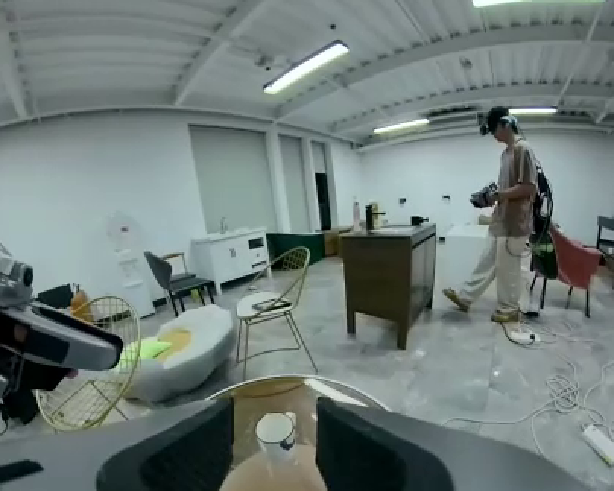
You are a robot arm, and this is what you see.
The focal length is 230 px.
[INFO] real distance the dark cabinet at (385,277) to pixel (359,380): 63 cm.
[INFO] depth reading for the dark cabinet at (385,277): 140 cm.
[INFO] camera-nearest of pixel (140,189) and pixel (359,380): Pixel (359,380).
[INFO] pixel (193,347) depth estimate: 103 cm.
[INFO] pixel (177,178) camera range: 285 cm.
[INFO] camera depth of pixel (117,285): 218 cm.
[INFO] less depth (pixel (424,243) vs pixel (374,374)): Pixel (374,374).
